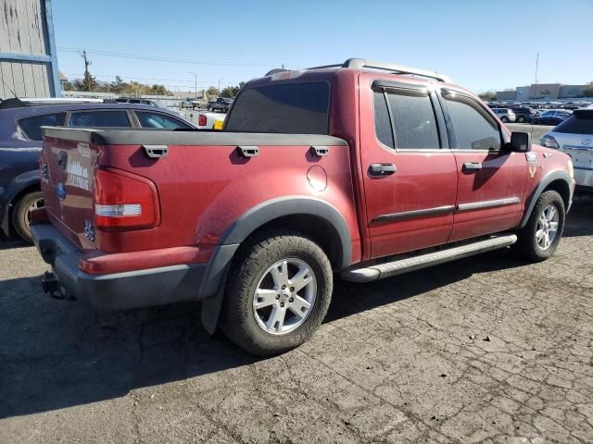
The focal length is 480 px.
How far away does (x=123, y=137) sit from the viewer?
7.99 ft

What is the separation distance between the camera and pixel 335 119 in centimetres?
342

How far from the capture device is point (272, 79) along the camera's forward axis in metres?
4.16

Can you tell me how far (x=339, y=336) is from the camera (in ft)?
11.5

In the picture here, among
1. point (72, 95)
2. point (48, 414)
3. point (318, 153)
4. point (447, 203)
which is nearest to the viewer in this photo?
point (48, 414)

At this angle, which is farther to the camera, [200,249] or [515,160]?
[515,160]

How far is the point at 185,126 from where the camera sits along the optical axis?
6.50 metres

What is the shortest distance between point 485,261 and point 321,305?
2891 millimetres

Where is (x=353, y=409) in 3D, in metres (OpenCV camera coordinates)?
(0.32, 1.04, 2.64)

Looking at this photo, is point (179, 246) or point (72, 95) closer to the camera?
point (179, 246)

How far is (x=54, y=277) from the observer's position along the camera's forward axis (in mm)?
3094

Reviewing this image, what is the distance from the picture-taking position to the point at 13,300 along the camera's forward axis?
13.3ft

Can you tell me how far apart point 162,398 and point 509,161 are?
12.3 ft

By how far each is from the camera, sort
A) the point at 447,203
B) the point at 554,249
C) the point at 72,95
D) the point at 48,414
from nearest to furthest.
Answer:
the point at 48,414 → the point at 447,203 → the point at 554,249 → the point at 72,95

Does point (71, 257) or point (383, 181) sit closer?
point (71, 257)

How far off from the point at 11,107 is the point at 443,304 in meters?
5.59

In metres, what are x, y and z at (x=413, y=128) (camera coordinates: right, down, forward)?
(0.94, -0.76, 3.83)

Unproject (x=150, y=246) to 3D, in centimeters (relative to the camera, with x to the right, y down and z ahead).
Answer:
(-79, 13, 259)

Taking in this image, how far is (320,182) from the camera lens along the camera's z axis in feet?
10.5

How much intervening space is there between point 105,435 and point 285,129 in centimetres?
249

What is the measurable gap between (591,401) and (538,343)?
724 millimetres

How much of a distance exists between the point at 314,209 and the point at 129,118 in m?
3.96

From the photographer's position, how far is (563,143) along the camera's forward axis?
296 inches
